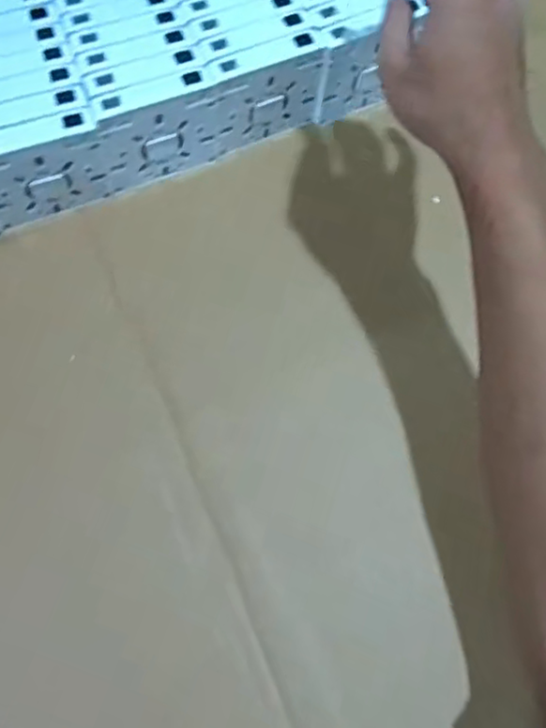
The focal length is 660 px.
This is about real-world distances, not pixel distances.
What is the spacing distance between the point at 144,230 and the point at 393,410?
0.709 ft

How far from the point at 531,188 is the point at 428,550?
21.1 centimetres

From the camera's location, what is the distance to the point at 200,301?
1.524 feet

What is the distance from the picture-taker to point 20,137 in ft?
1.319

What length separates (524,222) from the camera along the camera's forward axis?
0.331 m

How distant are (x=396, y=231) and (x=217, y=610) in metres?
0.279

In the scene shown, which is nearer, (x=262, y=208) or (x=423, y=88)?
(x=423, y=88)

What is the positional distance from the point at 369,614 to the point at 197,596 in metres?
0.098

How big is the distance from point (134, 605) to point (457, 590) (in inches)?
7.24

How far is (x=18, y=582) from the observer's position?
40.3 centimetres

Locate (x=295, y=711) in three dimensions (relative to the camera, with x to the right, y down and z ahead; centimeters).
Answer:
(0.9, 17.7, 39.0)

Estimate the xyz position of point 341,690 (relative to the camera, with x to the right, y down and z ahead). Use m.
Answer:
(0.033, 0.167, 0.392)

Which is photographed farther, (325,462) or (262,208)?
(262,208)

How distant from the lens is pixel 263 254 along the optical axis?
0.470 m

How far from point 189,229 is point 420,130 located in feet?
0.638

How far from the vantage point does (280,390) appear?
450 mm

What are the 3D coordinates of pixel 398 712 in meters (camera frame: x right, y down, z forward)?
(0.062, 0.174, 0.387)

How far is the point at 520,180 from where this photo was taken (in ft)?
1.101

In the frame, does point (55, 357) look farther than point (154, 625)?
Yes

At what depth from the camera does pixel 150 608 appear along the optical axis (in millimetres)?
414

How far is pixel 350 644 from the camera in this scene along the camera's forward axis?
400mm

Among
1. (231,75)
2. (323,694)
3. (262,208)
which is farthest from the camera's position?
(262,208)

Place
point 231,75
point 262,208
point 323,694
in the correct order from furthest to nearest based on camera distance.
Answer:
1. point 262,208
2. point 231,75
3. point 323,694
